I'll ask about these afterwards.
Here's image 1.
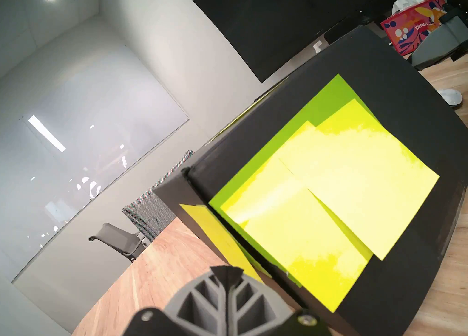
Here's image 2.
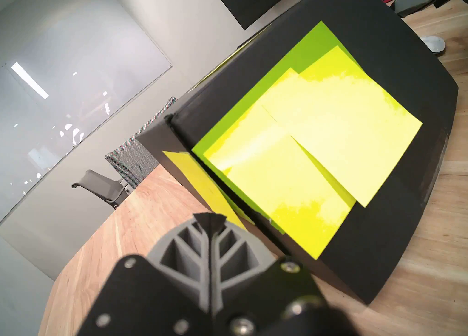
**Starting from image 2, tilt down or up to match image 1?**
up

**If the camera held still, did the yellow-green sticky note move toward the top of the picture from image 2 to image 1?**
no

